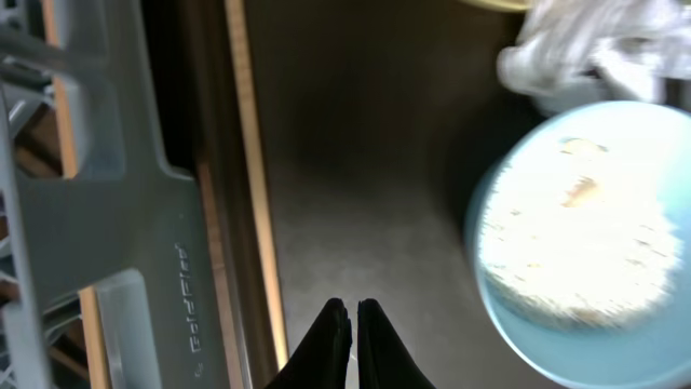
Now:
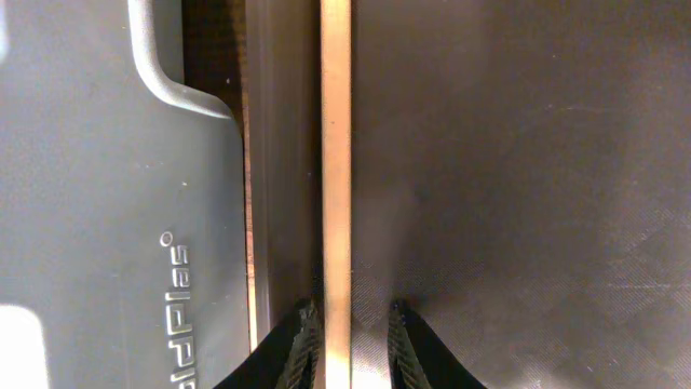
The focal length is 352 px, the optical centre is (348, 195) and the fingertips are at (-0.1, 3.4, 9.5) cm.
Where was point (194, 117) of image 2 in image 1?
[181, 181]
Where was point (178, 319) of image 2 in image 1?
[186, 287]
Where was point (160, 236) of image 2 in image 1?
[174, 243]
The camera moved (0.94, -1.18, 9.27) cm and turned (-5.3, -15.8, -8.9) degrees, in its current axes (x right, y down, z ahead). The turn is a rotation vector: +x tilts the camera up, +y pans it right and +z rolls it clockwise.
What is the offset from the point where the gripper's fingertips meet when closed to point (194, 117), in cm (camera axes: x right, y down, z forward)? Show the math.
Match in image 1: (181, 181)
Lens distortion: small
With the camera's turn undone = (181, 181) rotated by (5.3, 15.8, 8.9) degrees = (293, 134)
Disparity in x = 293 − 194 = 99 px
Pixels from centre = 293 − 348 = -55 px
Depth = (focal length × move right − pixels from centre × move ahead) ÷ disparity = (352 × 0.94 − (-55) × 9.27) ÷ 99 = (330.88 − (-509.85)) ÷ 99 = 840.73 ÷ 99 = 8.5 cm
Right of the camera = (x − centre x) × depth ÷ focal length = (194 − 348) × 8.5 ÷ 352 = -3.7 cm
Down from the camera = (y − centre y) × depth ÷ focal length = (117 − 195) × 8.5 ÷ 352 = -1.9 cm
Offset = (right, down, depth) − fingertips = (-3.7, -1.9, 8.5) − (-0.1, 3.4, 9.5) = (-3.6, -5.3, -1.0) cm
Between the fingers? no
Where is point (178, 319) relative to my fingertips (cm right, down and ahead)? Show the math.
Match in image 1: (186, 287)
Lens distortion: small
With the camera's turn undone = (186, 287) rotated by (5.3, 15.8, 8.9) degrees = (286, 230)
Disparity in x = 286 − 178 = 108 px
Pixels from centre = 286 − 348 = -62 px
Depth = (focal length × move right − pixels from centre × move ahead) ÷ disparity = (352 × 0.94 − (-62) × 9.27) ÷ 108 = (330.88 − (-574.74)) ÷ 108 = 905.62 ÷ 108 = 8.4 cm
Right of the camera = (x − centre x) × depth ÷ focal length = (178 − 348) × 8.4 ÷ 352 = -4.1 cm
Down from the camera = (y − centre y) × depth ÷ focal length = (319 − 195) × 8.4 ÷ 352 = 3.0 cm
Offset = (right, down, depth) − fingertips = (-4.1, 3.0, 8.4) − (-0.1, 3.4, 9.5) = (-4.0, -0.4, -1.1) cm
Between the fingers? maybe
